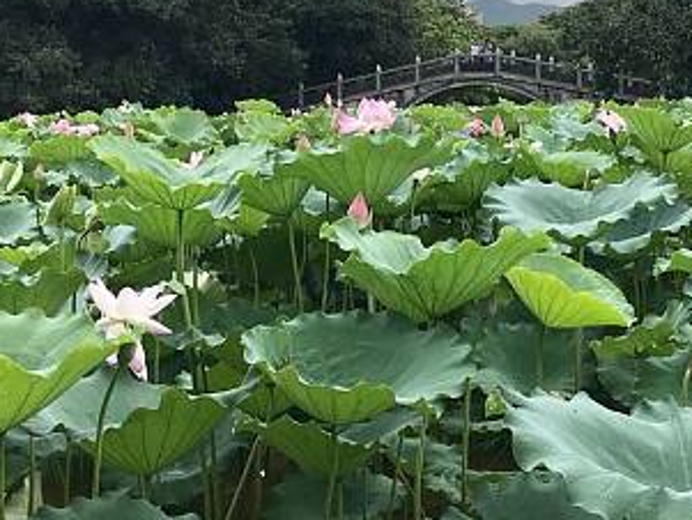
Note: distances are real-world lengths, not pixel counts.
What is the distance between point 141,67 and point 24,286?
2832 cm

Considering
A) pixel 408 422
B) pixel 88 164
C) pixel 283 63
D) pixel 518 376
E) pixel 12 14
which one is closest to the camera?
pixel 408 422

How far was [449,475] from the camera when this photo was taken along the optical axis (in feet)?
4.36

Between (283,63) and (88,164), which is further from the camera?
(283,63)

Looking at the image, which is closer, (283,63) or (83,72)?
(83,72)

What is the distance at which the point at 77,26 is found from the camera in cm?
2912

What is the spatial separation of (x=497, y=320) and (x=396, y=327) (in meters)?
0.25

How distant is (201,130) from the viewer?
3837 mm

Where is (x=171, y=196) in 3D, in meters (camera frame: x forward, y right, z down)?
(1.60, -0.21, -0.08)

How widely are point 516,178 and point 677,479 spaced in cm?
129

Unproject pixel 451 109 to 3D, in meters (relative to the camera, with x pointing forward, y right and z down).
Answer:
(4.71, 0.40, -0.57)

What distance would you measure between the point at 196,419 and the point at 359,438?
14 centimetres

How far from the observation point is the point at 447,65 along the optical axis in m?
37.0

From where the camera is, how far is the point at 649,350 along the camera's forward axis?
1375mm

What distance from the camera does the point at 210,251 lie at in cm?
202

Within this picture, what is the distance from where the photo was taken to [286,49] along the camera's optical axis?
35081 millimetres

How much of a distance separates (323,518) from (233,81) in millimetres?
32589

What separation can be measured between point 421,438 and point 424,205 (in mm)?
913

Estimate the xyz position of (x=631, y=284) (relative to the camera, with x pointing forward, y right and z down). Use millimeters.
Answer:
(1788, 415, 36)

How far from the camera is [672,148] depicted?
236 centimetres

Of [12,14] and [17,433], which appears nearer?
[17,433]

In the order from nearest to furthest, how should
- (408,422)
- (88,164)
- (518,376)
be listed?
(408,422) < (518,376) < (88,164)

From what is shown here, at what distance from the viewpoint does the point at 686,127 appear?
2.64 m
